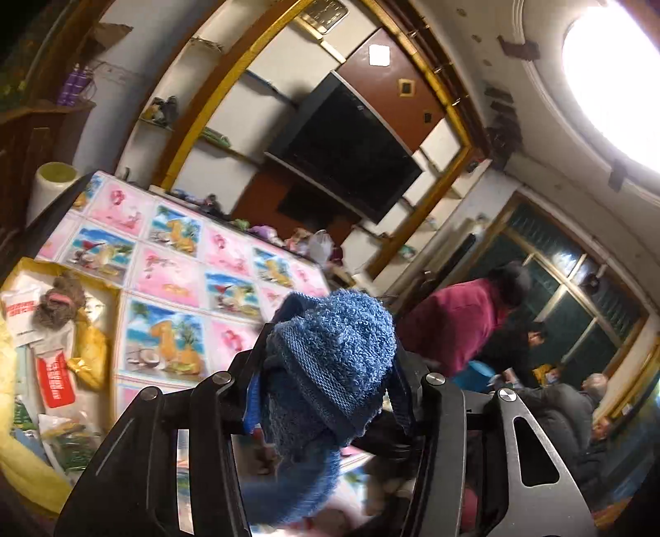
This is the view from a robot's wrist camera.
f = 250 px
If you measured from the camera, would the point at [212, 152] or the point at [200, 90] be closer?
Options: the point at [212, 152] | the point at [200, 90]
the point at [200, 90]
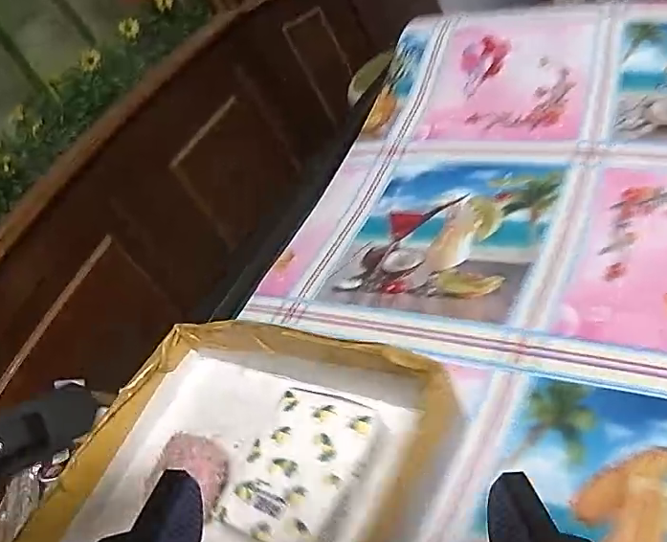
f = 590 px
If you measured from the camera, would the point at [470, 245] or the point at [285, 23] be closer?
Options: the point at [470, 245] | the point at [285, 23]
the point at [470, 245]
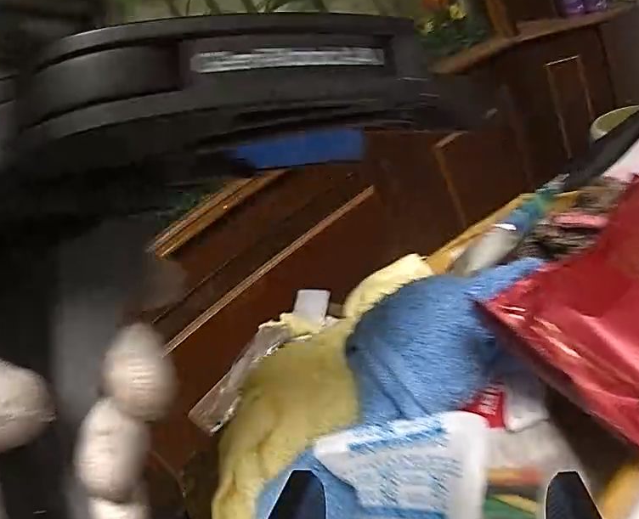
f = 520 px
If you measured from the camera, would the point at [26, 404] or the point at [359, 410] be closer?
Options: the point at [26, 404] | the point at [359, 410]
the point at [26, 404]
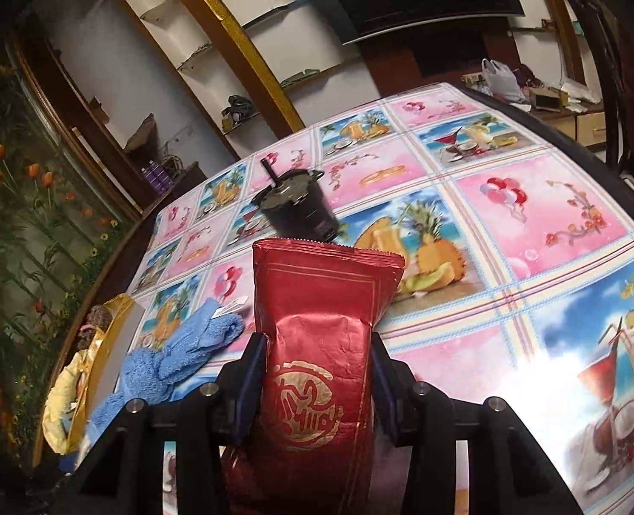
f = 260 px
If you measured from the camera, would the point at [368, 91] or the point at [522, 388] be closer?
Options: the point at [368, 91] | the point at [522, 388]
the point at [522, 388]
